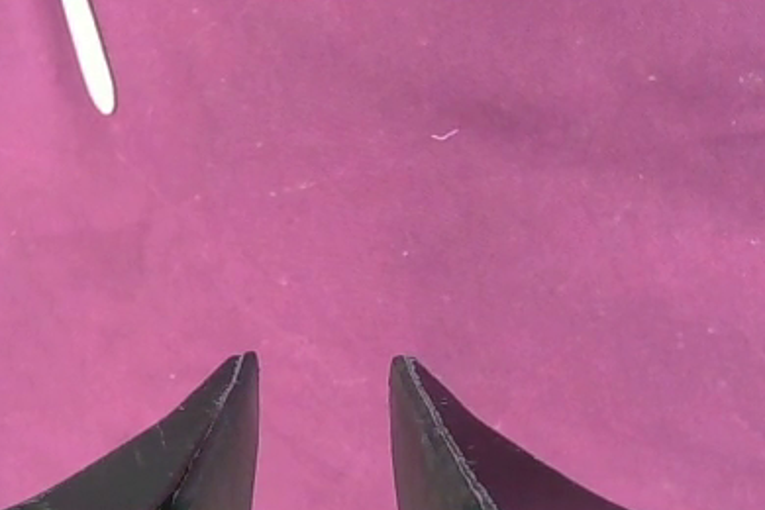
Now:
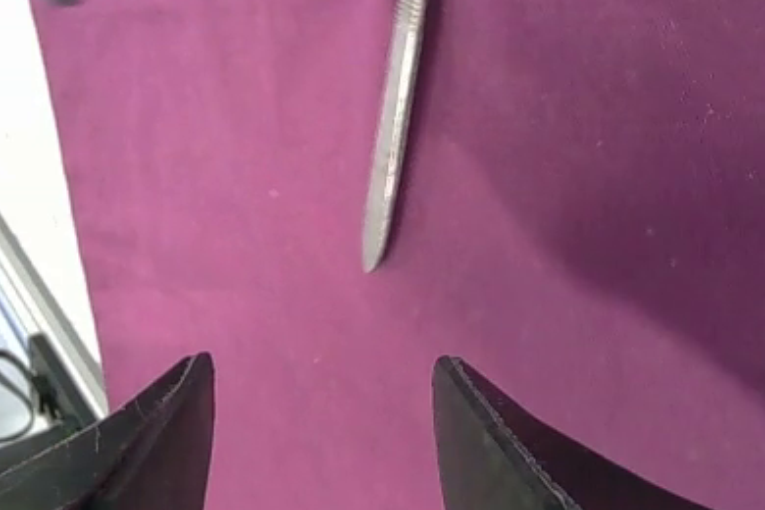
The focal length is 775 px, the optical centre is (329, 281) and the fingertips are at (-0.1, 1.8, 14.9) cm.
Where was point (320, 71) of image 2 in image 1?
out of view
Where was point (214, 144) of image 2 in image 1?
out of view
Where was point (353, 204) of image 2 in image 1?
[12, 86]
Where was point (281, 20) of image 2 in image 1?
out of view
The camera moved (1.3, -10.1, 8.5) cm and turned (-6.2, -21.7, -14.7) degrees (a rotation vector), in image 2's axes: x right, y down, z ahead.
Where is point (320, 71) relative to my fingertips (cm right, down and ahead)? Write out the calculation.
In image 1: out of view, so can't triangulate
Estimated depth ≈ 21.9 cm
Right of the camera = (x - centre x) × depth / focal length = (320 - 329) × 21.9 / 775 = -0.3 cm
Down from the camera = (y - centre y) × depth / focal length = (71 - 281) × 21.9 / 775 = -5.9 cm
From the fingertips = (right, down, depth) - fingertips = (-0.3, -5.9, 21.9) - (-0.1, 1.8, 14.9) = (-0.2, -7.7, 7.0) cm
Between the fingers? no
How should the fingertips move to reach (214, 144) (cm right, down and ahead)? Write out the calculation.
In image 1: out of view, so can't triangulate
Estimated depth ≈ 27.9 cm
Right of the camera = (x - centre x) × depth / focal length = (214 - 329) × 27.9 / 775 = -4.1 cm
Down from the camera = (y - centre y) × depth / focal length = (144 - 281) × 27.9 / 775 = -4.9 cm
From the fingertips = (right, down, depth) - fingertips = (-4.1, -4.9, 27.9) - (-0.1, 1.8, 14.9) = (-4.0, -6.7, 13.0) cm
Between the fingers? no
